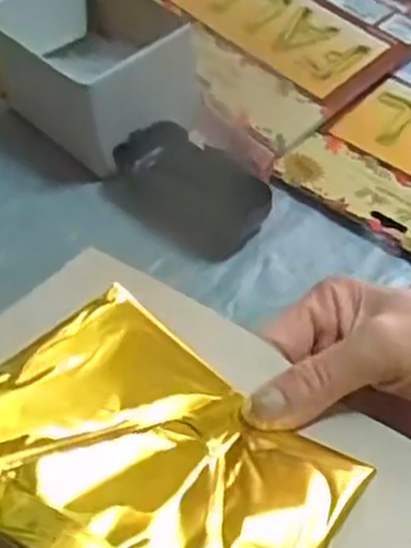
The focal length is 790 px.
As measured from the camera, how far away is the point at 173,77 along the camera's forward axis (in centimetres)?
52.9

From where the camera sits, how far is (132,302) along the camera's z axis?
12.89 inches

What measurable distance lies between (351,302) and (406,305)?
2.9 centimetres

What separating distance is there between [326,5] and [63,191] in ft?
0.81

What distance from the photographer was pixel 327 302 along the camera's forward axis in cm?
35.4

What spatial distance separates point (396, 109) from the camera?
0.56 metres

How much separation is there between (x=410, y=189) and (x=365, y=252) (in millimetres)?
57

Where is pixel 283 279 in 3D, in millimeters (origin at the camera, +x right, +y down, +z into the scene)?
(49, 3, 481)

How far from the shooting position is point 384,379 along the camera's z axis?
1.055 ft

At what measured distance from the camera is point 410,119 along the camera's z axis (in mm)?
548

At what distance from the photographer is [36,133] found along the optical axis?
0.59 meters

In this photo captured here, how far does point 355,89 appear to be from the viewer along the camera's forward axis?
0.57 meters

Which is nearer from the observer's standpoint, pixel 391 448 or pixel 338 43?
pixel 391 448

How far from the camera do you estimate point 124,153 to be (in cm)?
54.5

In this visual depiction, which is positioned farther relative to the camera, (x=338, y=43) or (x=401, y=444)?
(x=338, y=43)

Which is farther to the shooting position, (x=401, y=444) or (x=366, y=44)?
(x=366, y=44)

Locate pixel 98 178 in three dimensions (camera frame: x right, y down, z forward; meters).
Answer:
(-0.071, -0.064, 0.558)

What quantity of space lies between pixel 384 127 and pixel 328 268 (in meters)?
0.13

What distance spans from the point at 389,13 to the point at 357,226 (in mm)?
197

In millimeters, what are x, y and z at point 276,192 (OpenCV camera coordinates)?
(48, -54, 527)

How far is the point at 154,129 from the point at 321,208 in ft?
0.40
